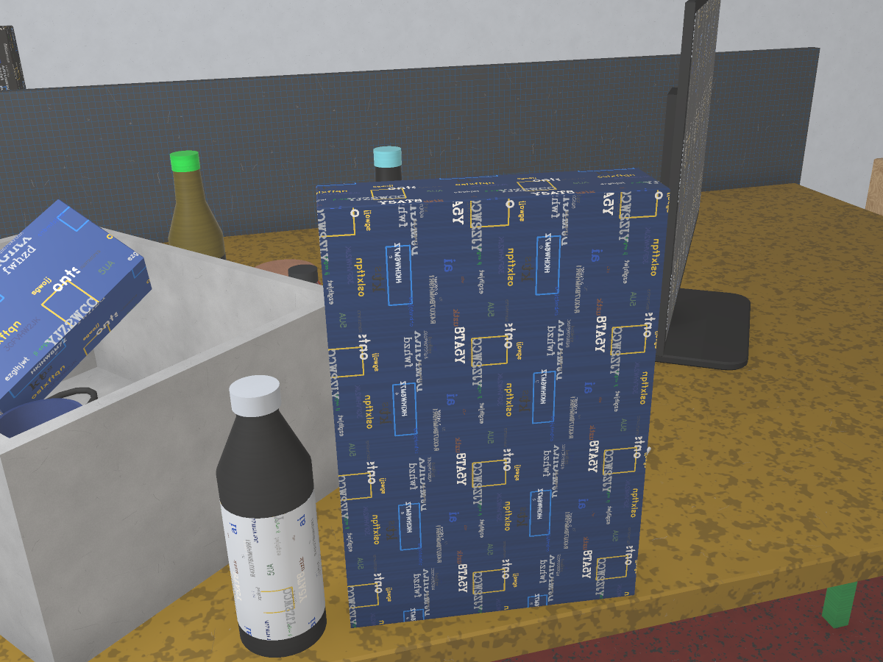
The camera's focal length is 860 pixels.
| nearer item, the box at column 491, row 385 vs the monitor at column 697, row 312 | the box |
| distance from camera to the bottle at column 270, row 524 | 52.6 cm |
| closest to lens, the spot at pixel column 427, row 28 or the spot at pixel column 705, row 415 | the spot at pixel column 705, row 415 |
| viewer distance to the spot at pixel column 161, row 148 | 135.0 cm |
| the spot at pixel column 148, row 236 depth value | 139.7 cm |
